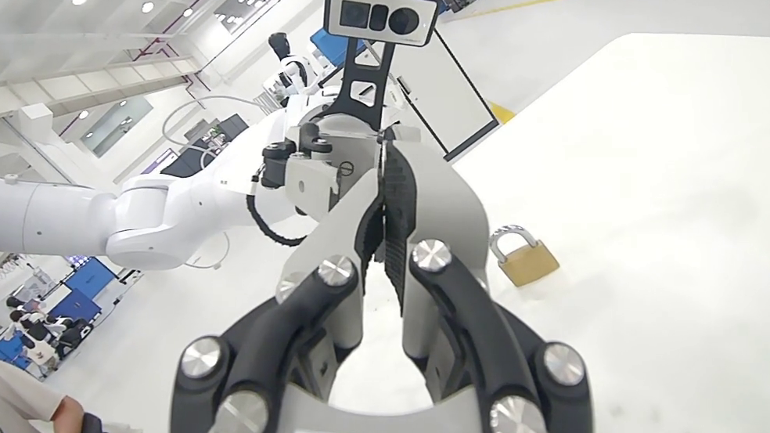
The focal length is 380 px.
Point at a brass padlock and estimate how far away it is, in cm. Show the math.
Location: (524, 257)
Edges: (501, 269), (539, 239)
Size in pixels = sqrt((539 - 501)^2 + (269 - 239)^2) = 48 px
Actual size: about 4.2 cm
Depth = focal length * actual size / size in pixels = 380 * 4.2 / 48 = 33.2 cm
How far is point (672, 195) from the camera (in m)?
0.296
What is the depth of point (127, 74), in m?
5.299
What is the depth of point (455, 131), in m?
1.997
